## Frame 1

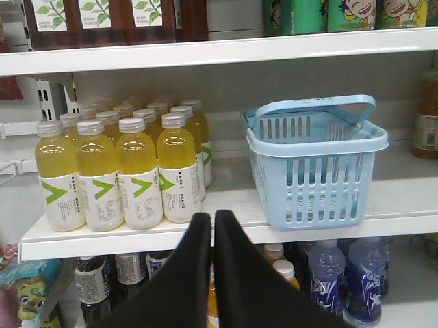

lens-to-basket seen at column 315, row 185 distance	50.2 cm
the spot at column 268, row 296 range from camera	6.9 cm
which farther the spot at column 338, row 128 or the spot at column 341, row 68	The spot at column 341, row 68
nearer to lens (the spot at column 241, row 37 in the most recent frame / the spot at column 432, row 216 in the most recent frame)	The spot at column 432, row 216 in the most recent frame
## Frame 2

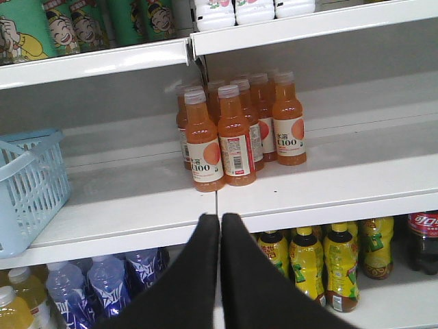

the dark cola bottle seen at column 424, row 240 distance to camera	74.5 cm
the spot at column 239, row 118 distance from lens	64.5 cm
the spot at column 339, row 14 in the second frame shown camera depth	45.4 cm
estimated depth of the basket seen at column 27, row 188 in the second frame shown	58.1 cm
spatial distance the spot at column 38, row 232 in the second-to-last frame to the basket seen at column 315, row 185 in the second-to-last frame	46.5 cm
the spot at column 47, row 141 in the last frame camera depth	64.7 cm
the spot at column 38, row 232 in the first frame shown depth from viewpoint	58.5 cm
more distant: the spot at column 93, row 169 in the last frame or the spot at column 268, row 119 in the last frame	The spot at column 93, row 169 in the last frame
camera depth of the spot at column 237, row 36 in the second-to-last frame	78.4 cm
